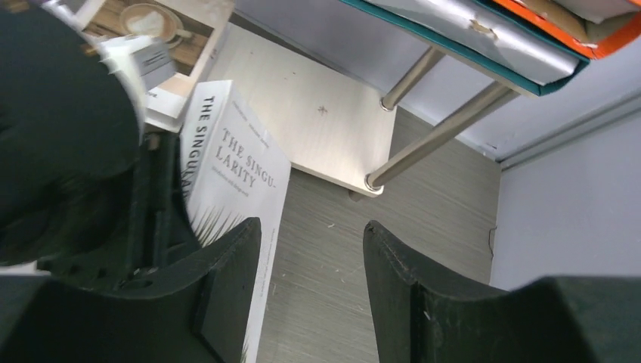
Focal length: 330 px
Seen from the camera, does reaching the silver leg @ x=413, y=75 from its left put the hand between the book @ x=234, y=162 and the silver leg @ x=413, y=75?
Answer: yes
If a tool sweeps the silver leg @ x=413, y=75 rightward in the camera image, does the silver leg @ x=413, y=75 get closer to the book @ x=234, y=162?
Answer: no
